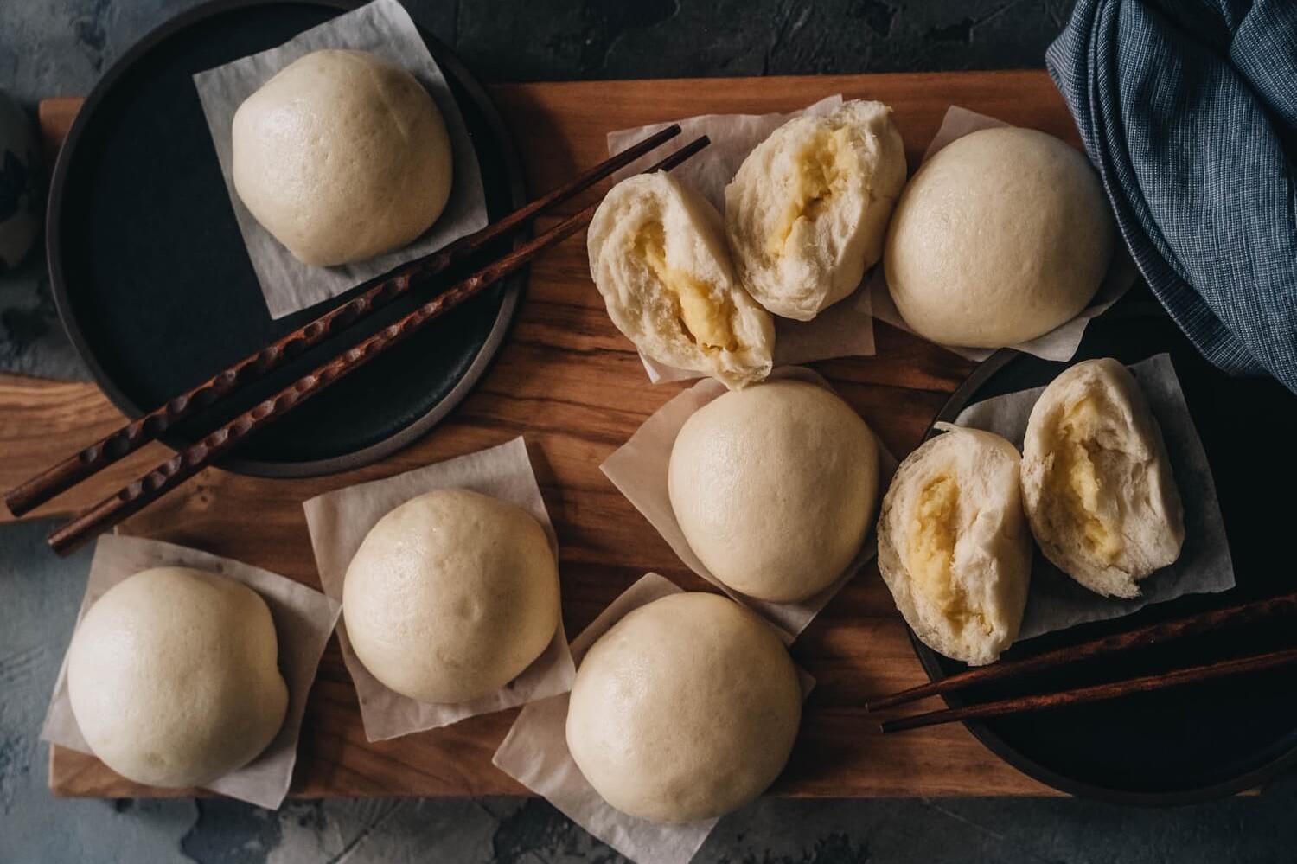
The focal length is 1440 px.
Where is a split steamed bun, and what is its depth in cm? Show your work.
Position in the image: (1100, 480)
Edges: (1076, 363), (1123, 594)
Apparent size = √((1123 − 1076)² + (594 − 363)²) = 236 px
Physical size ≈ 6.7 cm
Distance from the camera = focal length × physical size / apparent size = 1440 × 6.7 / 236 = 40.9 cm
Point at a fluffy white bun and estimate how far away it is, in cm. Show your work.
Position in the image: (959, 544)
Edges: (951, 427), (964, 661)
Apparent size = √((964 − 951)² + (661 − 427)²) = 234 px
Physical size ≈ 6.7 cm
Distance from the camera = focal length × physical size / apparent size = 1440 × 6.7 / 234 = 41.2 cm
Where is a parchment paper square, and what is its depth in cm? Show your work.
Position in the image: (290, 630)
Edges: (90, 571), (305, 708)
Apparent size = √((305 − 90)² + (708 − 571)²) = 255 px
Physical size ≈ 7.9 cm
Distance from the camera = focal length × physical size / apparent size = 1440 × 7.9 / 255 = 44.6 cm
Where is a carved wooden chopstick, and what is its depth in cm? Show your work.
Position in the image: (313, 384)
Edges: (54, 545), (707, 140)
Apparent size = √((707 − 54)² + (545 − 140)²) = 768 px
Physical size ≈ 22.8 cm
Distance from the camera = focal length × physical size / apparent size = 1440 × 22.8 / 768 = 42.8 cm
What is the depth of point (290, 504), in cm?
44.7
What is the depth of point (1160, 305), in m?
0.425
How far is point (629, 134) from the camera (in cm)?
44.0
